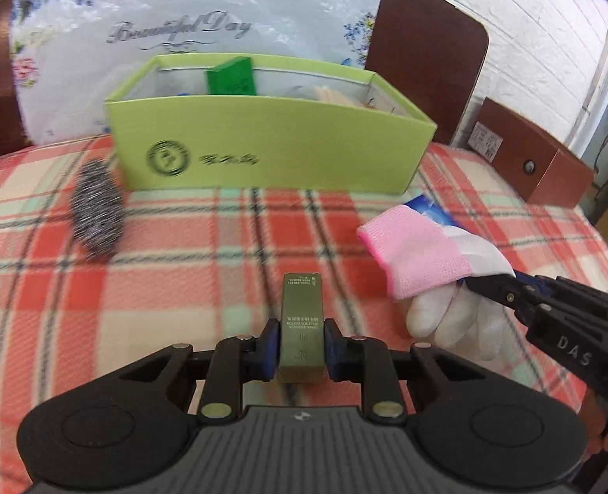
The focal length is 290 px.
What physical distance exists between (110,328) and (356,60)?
1.291 feet

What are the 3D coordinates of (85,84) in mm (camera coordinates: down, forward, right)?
(-208, 245, -274)

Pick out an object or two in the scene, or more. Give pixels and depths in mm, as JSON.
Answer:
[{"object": "lime-green storage box", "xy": [273, 154], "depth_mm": 230}, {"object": "steel-wool scourer", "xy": [96, 213], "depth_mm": 162}, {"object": "small olive-green carton", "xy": [301, 322], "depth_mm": 133}, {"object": "plaid tablecloth", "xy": [188, 294], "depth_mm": 173}]

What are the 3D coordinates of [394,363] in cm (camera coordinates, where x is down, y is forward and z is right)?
(4.1, 9.4, 3.2)

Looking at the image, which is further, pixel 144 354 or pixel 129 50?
pixel 129 50

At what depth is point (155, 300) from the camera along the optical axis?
165 millimetres

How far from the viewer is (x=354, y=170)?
0.256 metres

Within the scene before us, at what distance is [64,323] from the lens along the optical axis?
5.37 inches

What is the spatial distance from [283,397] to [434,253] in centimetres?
12.2

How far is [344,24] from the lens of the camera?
0.282 meters

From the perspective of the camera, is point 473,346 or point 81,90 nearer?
point 473,346

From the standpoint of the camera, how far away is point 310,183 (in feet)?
0.859

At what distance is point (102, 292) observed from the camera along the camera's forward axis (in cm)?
15.9

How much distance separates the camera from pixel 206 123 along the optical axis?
19.4 centimetres

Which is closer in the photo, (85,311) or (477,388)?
(477,388)

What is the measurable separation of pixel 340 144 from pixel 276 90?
0.155 meters

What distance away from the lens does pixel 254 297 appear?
18.1 cm

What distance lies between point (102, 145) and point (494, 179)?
55.8 cm
